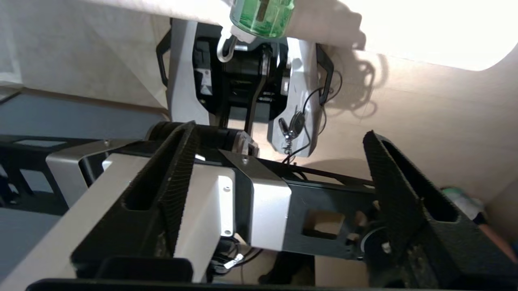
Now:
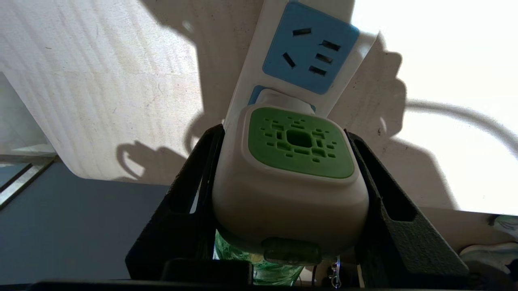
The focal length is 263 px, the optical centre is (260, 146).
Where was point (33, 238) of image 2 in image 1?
out of view
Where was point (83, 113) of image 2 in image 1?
out of view
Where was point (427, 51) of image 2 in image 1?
out of view
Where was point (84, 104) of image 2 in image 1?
out of view
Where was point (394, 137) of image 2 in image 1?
out of view
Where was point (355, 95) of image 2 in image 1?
out of view
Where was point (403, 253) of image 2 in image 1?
on the gripper
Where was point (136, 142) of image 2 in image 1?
out of view
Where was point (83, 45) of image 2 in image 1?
out of view
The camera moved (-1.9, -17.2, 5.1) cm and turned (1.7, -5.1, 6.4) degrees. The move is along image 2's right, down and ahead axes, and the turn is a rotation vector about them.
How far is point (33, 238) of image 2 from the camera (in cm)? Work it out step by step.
In image 1: out of view, so can't triangulate
Depth ≈ 97.3 cm
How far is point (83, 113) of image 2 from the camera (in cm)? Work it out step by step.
In image 1: out of view, so can't triangulate
Depth ≈ 20.2 cm
